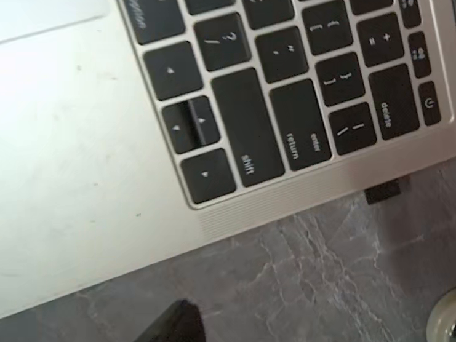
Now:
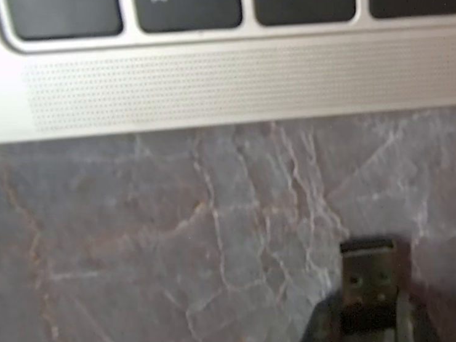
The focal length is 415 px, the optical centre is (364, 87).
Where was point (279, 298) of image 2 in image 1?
[313, 303]
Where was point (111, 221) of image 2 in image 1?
[226, 280]
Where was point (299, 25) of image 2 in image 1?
[308, 167]
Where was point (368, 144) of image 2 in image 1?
[342, 213]
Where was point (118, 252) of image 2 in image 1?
[230, 296]
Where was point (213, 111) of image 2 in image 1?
[274, 213]
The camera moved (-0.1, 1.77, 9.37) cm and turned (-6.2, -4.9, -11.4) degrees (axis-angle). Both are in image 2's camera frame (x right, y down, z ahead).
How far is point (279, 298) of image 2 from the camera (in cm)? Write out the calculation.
Same point in image 1: (313, 303)
Lens distortion: small, but non-square pixels can throw off triangulation
Estimated depth ≈ 9.4 cm
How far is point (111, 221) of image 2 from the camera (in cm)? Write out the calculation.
Same point in image 1: (226, 280)
Lens distortion: small, but non-square pixels can throw off triangulation
Estimated depth ≈ 8.4 cm
